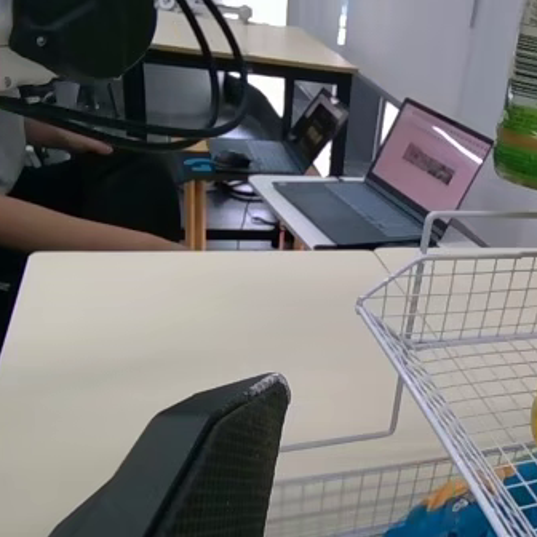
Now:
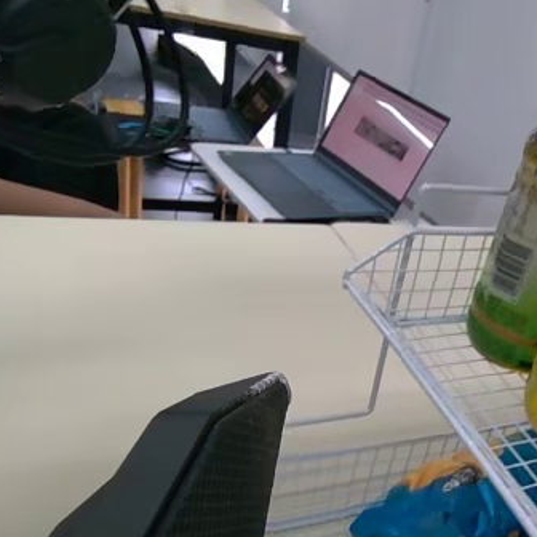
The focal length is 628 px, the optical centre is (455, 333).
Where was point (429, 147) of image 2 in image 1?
[474, 171]
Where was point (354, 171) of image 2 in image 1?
[402, 197]
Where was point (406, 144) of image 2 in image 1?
[452, 168]
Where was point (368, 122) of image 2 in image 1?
[415, 148]
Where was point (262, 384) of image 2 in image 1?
on the gripper
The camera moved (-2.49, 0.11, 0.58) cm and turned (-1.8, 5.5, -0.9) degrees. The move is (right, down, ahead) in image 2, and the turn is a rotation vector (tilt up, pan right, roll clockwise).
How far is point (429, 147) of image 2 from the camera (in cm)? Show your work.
Same point in image 1: (474, 171)
Lens distortion: small
Corrected for the turn = (474, 171) rotated by (1.8, -5.5, 0.9) degrees = (416, 149)
Disparity in x = 416 - 429 = -13 px
Pixels from centre = 416 - 455 = -39 px
Depth = (focal length * move right - pixels from centre * move ahead) / disparity = (628 * (-2.49) - (-39) * 0.58) / (-13) = (-1563.72 - (-22.62)) / (-13) = -1541.1 / (-13) = 118.5 cm
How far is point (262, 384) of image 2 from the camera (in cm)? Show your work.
Same point in image 1: it moves with the camera, so can't triangulate
Depth ~ 9.0 cm
